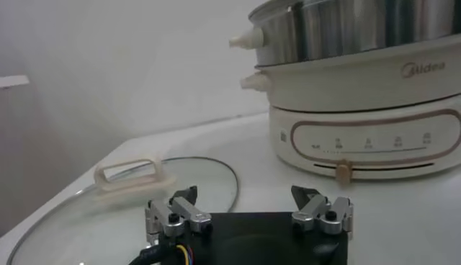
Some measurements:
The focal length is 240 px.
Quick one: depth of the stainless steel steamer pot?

Approximately 25.6 cm.

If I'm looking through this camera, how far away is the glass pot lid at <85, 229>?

Approximately 30.4 cm.

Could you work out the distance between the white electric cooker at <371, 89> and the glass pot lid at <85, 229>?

Approximately 37.6 cm.

